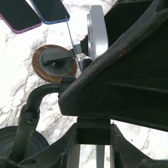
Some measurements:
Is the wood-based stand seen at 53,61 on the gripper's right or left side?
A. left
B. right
A. left

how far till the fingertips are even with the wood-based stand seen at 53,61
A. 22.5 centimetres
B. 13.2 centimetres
A. 22.5 centimetres

